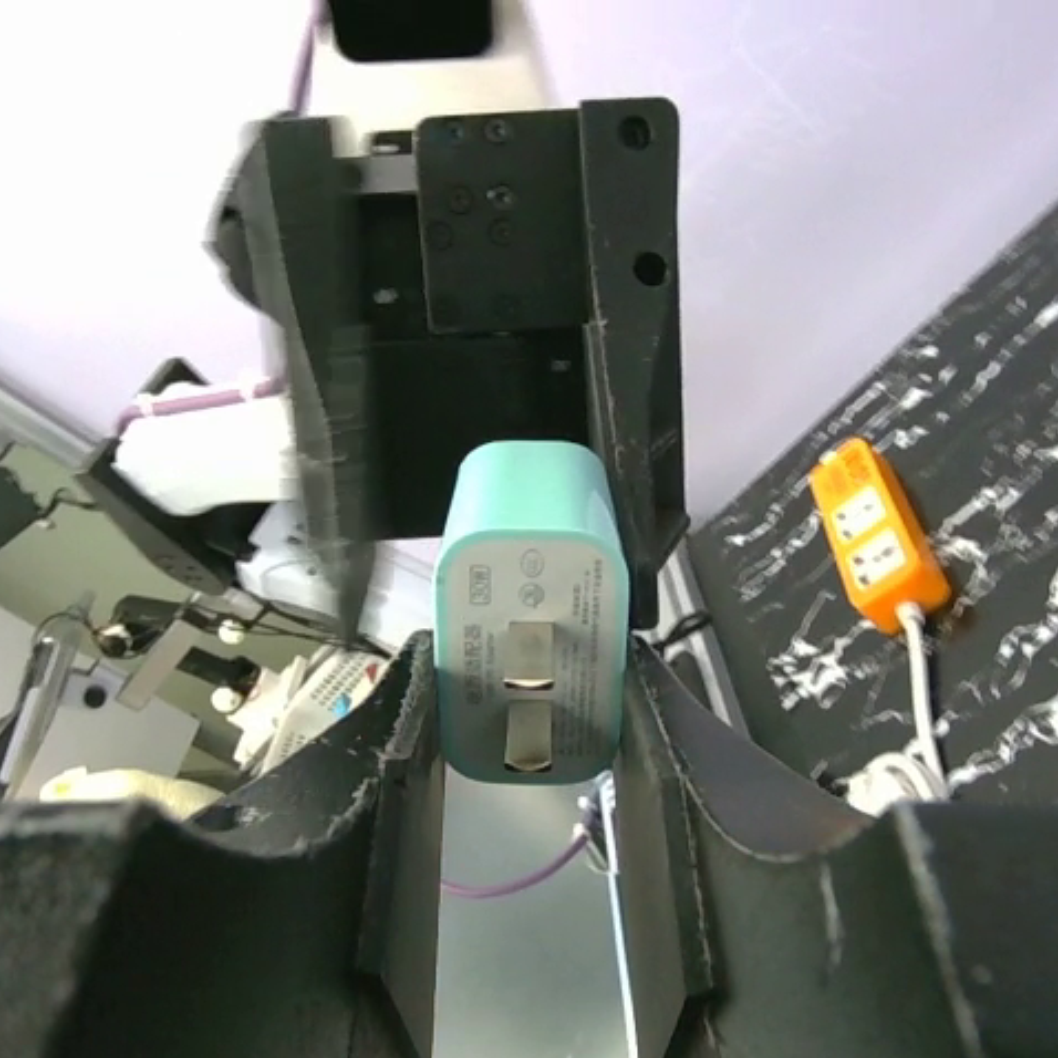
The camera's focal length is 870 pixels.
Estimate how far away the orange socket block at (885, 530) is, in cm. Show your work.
Actual size ≈ 5.5 cm
Opposite edges: (835, 555), (915, 517)
Size in the image = √((915 − 835)² + (555 − 517)²) = 89 px
Depth = focal length × actual size / size in the image = 870 × 5.5 / 89 = 53.8 cm
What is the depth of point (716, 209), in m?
0.722
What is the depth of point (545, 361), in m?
0.216
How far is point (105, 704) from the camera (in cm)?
94.4
